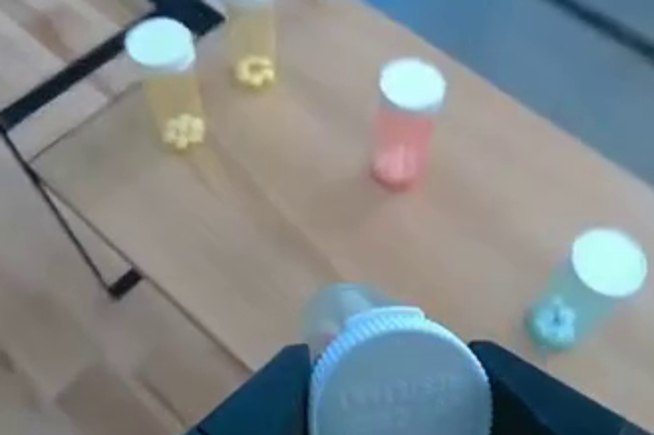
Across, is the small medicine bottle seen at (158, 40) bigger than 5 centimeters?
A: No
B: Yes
A: No
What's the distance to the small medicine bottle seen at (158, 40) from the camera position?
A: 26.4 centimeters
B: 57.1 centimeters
A: 26.4 centimeters
